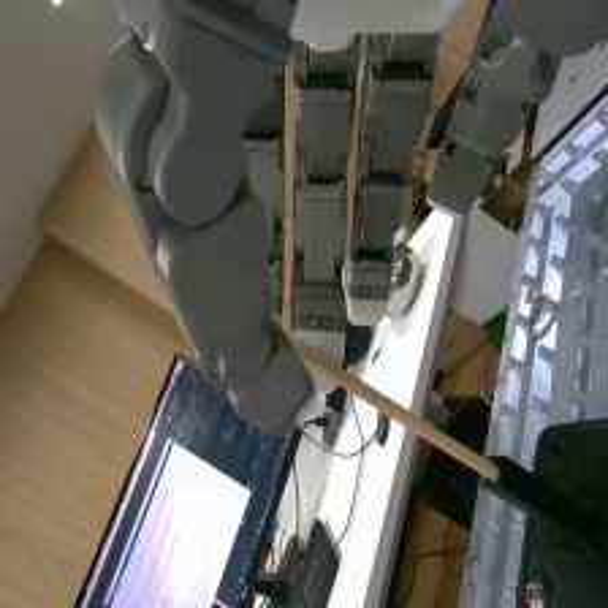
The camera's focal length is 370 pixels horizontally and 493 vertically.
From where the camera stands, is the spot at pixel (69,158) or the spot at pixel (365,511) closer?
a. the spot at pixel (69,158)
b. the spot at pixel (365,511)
b. the spot at pixel (365,511)
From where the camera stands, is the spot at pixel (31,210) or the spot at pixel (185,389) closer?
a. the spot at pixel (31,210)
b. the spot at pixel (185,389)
b. the spot at pixel (185,389)
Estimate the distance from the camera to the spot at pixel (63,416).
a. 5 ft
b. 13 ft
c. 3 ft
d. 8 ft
d. 8 ft
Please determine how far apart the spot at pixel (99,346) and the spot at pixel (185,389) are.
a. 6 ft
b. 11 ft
a. 6 ft
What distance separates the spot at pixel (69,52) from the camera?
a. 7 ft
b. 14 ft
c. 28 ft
a. 7 ft
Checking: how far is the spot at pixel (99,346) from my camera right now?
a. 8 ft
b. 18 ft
a. 8 ft
